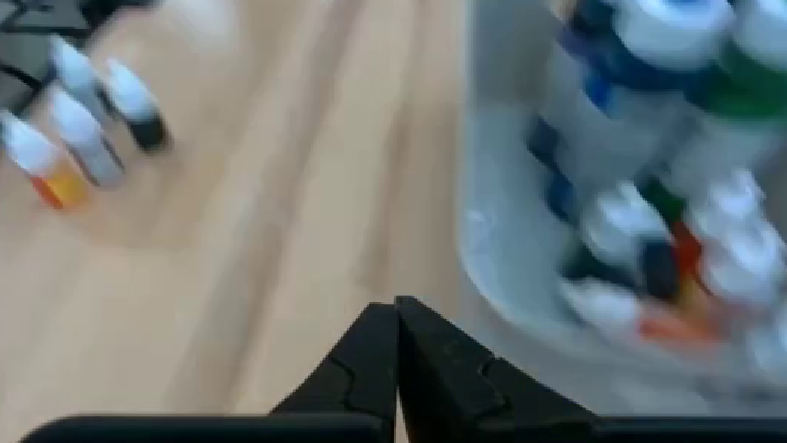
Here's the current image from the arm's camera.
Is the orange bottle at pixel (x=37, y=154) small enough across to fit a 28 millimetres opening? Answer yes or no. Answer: yes
